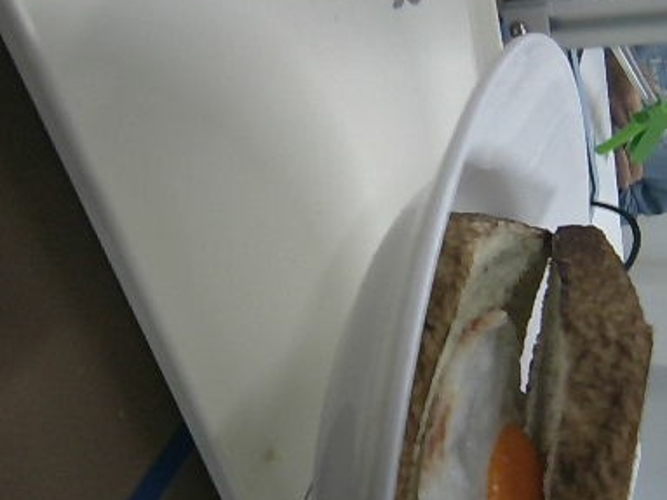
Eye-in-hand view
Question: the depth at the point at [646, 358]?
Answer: It's roughly 165mm from the lens.

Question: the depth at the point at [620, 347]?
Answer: It's roughly 166mm from the lens.

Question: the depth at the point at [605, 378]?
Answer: It's roughly 165mm from the lens.

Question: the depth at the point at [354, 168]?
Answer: It's roughly 302mm from the lens.

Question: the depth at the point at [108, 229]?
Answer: It's roughly 187mm from the lens.

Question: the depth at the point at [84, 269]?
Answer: It's roughly 191mm from the lens.

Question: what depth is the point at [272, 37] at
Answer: 250mm from the camera.

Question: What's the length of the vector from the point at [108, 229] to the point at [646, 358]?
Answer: About 119mm apart.

